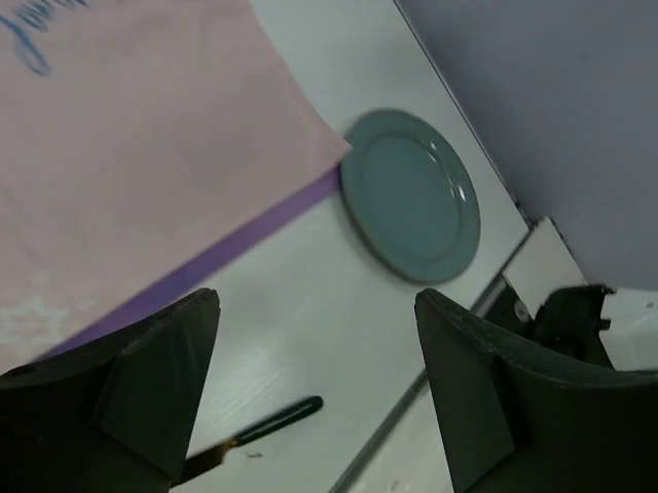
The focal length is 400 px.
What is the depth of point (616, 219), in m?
0.604
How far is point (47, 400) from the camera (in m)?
0.062
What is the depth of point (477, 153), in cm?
61.6
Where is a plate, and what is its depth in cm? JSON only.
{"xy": [407, 187], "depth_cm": 48.9}
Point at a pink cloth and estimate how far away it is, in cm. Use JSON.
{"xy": [158, 125], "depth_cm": 33.5}
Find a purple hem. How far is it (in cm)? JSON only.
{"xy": [177, 282], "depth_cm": 31.3}
